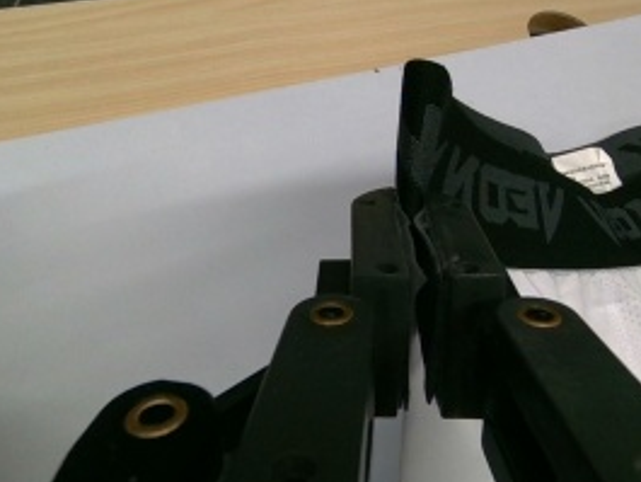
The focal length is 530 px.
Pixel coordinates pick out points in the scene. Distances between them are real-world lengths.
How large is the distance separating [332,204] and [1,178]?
0.395 ft

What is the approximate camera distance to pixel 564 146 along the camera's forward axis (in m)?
0.238

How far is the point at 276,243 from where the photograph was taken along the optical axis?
0.199 m

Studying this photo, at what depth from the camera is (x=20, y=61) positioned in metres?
0.251

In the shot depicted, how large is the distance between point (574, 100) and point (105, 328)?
234mm

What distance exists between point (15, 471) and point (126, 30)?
0.204m

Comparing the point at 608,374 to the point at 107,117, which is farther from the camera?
the point at 107,117

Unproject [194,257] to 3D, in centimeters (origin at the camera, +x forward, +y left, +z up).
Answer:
(19.3, 4.4, -0.6)

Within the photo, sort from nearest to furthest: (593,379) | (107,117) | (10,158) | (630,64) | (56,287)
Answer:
(593,379), (56,287), (10,158), (107,117), (630,64)

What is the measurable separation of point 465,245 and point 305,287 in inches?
4.15

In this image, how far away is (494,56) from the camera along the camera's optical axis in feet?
0.859

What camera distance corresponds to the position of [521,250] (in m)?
0.194

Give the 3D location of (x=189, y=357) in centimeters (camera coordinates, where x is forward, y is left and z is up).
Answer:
(17.6, 4.2, -3.8)

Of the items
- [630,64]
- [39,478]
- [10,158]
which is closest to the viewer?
[39,478]

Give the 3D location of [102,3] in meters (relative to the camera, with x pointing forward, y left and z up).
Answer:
(0.276, 0.111, 0.122)

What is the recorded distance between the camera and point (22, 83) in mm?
246

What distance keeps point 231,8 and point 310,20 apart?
43 mm

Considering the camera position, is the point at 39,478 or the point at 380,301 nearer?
the point at 380,301

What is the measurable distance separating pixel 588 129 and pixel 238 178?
170 millimetres

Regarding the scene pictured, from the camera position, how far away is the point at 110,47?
0.262m

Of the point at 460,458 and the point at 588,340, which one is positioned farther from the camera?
the point at 460,458

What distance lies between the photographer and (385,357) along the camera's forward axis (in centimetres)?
8.4

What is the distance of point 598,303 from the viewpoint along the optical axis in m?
0.200
